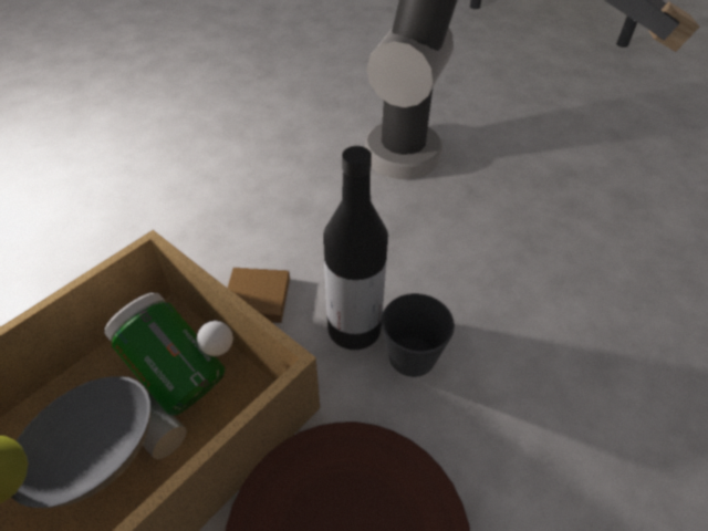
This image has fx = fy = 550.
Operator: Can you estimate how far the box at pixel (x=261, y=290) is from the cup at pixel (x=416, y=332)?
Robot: About 0.23 meters.
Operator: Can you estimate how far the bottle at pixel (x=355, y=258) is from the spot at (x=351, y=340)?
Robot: About 0.16 meters.
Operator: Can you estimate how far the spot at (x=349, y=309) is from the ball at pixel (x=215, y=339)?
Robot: About 0.16 meters.
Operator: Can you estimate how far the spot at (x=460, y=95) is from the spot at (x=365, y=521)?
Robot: About 0.88 meters.
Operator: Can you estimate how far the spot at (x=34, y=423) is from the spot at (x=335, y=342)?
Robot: About 0.37 meters.
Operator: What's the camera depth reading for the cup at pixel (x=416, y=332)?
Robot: Somewhere near 0.75 meters.
